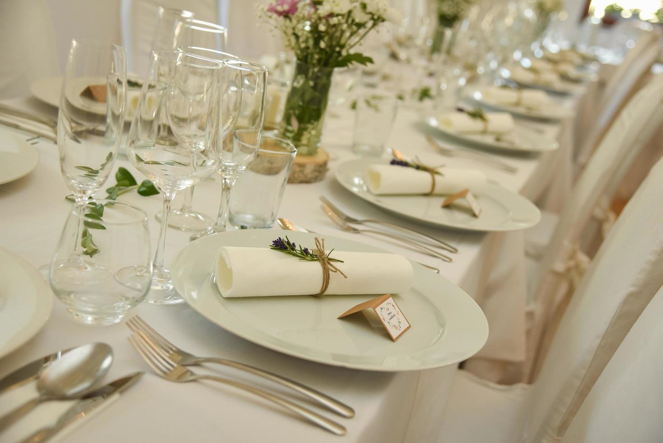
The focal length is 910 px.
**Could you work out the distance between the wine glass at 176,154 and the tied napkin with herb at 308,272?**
Just about 6.2 inches.

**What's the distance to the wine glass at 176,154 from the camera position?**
Close to 31.8 inches.

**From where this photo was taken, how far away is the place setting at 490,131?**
It's 66.0 inches away.

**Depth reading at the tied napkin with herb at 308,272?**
About 31.2 inches from the camera.

